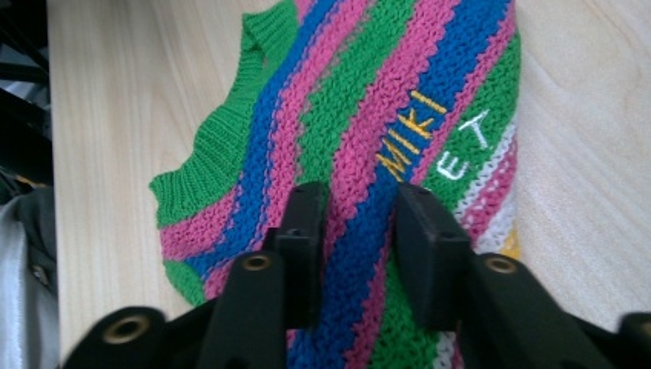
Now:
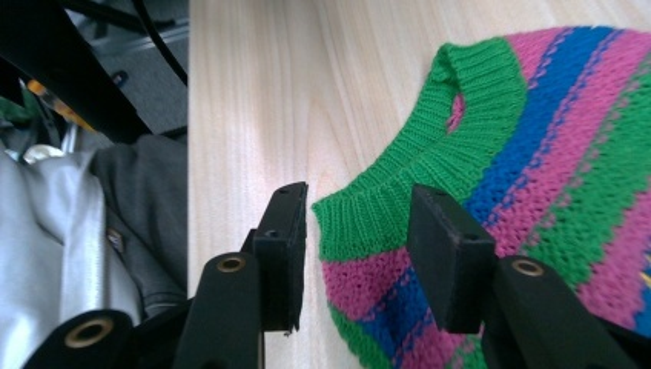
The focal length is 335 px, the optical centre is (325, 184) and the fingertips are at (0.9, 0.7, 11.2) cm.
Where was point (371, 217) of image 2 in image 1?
[195, 180]
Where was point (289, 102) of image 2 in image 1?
[135, 98]
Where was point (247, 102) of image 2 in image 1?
[101, 108]
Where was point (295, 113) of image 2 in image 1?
[140, 106]
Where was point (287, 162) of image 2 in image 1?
[136, 150]
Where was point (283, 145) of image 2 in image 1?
[132, 137]
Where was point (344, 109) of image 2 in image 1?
[180, 93]
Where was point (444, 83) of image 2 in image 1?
[254, 50]
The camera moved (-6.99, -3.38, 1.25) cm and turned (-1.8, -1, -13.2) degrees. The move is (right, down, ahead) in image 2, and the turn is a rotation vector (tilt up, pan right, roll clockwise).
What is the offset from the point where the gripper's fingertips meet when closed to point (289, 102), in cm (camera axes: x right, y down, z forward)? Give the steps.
In image 1: (135, 98)
Lens distortion: small
With the camera's turn undone = (135, 98) rotated by (1.8, 1, 13.2) degrees = (166, 47)
Shift in x = 166 - 289 = -123 px
Pixels from centre = 166 - 325 = -159 px
Depth = (focal length * move right - pixels from centre * move ahead) / shift = (335 * (-6.99) - (-159) * 1.25) / (-123) = (-2341.65 - (-198.75)) / (-123) = -2142.9 / (-123) = 17.4 cm
Right of the camera = (x - centre x) * depth / focal length = (289 - 325) * 17.4 / 335 = -1.9 cm
Down from the camera = (y - centre y) * depth / focal length = (102 - 184) * 17.4 / 335 = -4.3 cm
Offset = (right, down, depth) - fingertips = (-1.9, -4.3, 17.4) - (0.9, 0.7, 11.2) = (-2.8, -5.0, 6.2) cm
Would the fingertips close on that exact spot? no
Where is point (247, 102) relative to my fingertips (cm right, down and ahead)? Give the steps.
In image 1: (101, 108)
Lens distortion: small
With the camera's turn undone = (101, 108) rotated by (1.8, 1, 13.2) degrees = (131, 49)
Shift in x = 131 - 247 = -116 px
Pixels from centre = 131 - 325 = -194 px
Depth = (focal length * move right - pixels from centre * move ahead) / shift = (335 * (-6.99) - (-194) * 1.25) / (-116) = (-2341.65 - (-242.5)) / (-116) = -2099.15 / (-116) = 18.1 cm
Right of the camera = (x - centre x) * depth / focal length = (247 - 325) * 18.1 / 335 = -4.2 cm
Down from the camera = (y - centre y) * depth / focal length = (102 - 184) * 18.1 / 335 = -4.4 cm
Offset = (right, down, depth) - fingertips = (-4.2, -4.4, 18.1) - (0.9, 0.7, 11.2) = (-5.1, -5.1, 6.9) cm
Would the fingertips close on that exact spot? no
